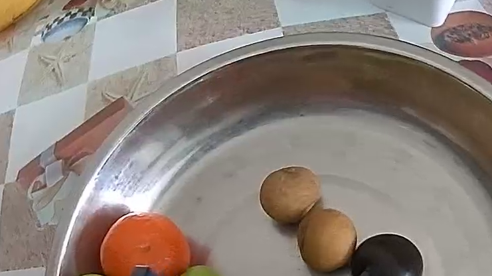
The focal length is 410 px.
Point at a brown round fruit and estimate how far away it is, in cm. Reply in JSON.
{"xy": [289, 194], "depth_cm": 16.9}
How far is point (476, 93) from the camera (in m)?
0.158
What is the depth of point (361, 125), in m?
0.195
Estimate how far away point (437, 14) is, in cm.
21.0
